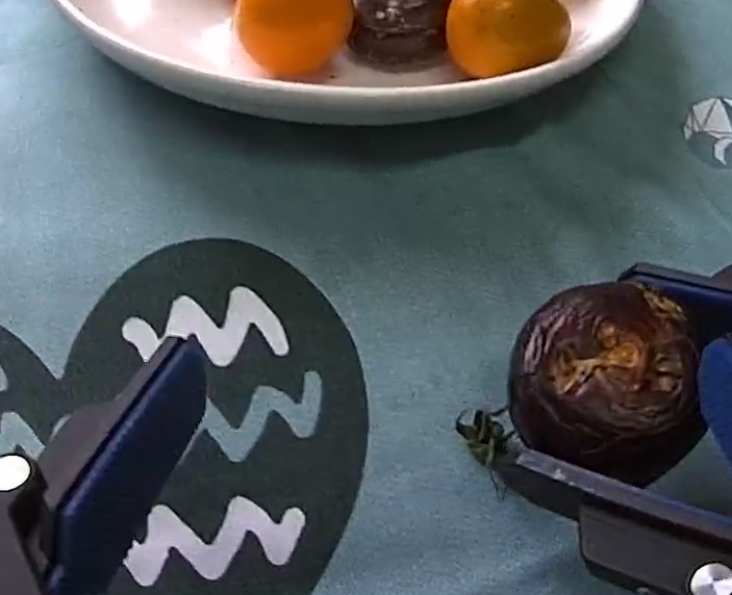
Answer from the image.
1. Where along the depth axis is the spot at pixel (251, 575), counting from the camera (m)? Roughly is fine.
0.13 m
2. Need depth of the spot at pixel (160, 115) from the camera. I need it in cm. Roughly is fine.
20 cm
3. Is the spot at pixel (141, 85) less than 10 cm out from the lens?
nope
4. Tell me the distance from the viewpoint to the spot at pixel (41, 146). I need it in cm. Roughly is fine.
19 cm
